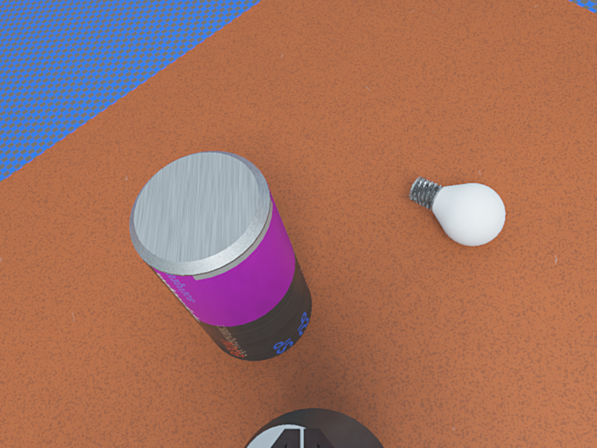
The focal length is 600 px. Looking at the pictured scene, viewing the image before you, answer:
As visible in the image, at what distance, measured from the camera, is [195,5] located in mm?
1681

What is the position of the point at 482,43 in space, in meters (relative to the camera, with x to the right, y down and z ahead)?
(0.139, -0.136, 0.449)

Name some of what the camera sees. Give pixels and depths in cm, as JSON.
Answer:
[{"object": "can", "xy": [224, 253], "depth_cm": 25.0}, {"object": "bulb", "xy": [462, 210], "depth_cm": 33.9}]

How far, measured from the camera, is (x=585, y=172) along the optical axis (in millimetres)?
376

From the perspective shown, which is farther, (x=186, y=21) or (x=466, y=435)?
(x=186, y=21)

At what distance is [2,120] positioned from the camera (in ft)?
5.178

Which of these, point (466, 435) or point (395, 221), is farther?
point (395, 221)

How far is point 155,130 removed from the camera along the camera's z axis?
0.465 m

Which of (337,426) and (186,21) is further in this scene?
(186,21)

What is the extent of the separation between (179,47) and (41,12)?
20.88 inches

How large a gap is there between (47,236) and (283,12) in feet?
0.875

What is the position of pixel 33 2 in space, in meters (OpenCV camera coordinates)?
(-0.816, -0.681, 1.835)

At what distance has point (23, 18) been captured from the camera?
1.802 m

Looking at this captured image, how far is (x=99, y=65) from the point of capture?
162.3 cm

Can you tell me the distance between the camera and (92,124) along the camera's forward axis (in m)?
0.481

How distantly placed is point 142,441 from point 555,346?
0.236 meters

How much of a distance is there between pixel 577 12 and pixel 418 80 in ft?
0.431

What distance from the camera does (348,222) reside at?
0.389 metres
